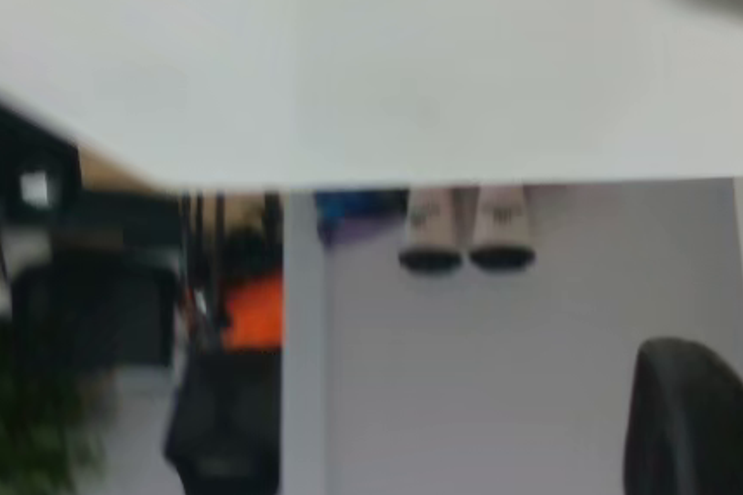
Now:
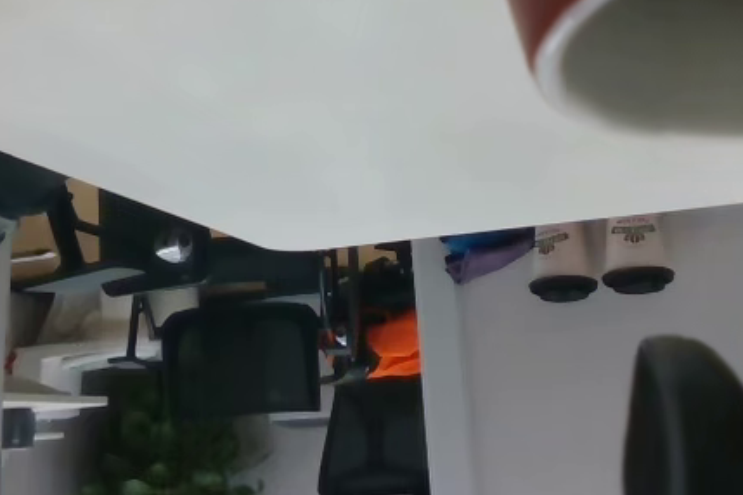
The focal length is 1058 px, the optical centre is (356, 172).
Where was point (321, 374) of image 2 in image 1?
[175, 335]
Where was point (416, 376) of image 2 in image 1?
[275, 342]
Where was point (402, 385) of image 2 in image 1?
[257, 352]
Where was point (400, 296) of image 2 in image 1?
[264, 261]
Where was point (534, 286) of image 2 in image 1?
[403, 257]
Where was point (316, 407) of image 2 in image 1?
[167, 369]
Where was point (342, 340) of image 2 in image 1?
[200, 302]
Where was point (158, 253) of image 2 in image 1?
[24, 197]
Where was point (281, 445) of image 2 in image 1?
[123, 412]
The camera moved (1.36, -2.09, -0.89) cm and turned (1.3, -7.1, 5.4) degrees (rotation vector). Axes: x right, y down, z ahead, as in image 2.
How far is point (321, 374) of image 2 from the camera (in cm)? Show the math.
Match in image 1: (175, 335)
Lens distortion: small
With the camera's turn undone = (175, 335) rotated by (-1.3, 7.1, -5.4) degrees = (324, 368)
Disparity in y = 368 - 374 = -6 px, too small to triangulate
Depth: about 298.9 cm
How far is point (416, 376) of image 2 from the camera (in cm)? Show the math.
Match in image 1: (275, 342)
Lens distortion: small
With the camera's turn undone = (275, 342) rotated by (-1.3, 7.1, -5.4) degrees = (424, 367)
Disparity in y = 367 - 376 = -9 px, too small to triangulate
Depth: about 295.9 cm
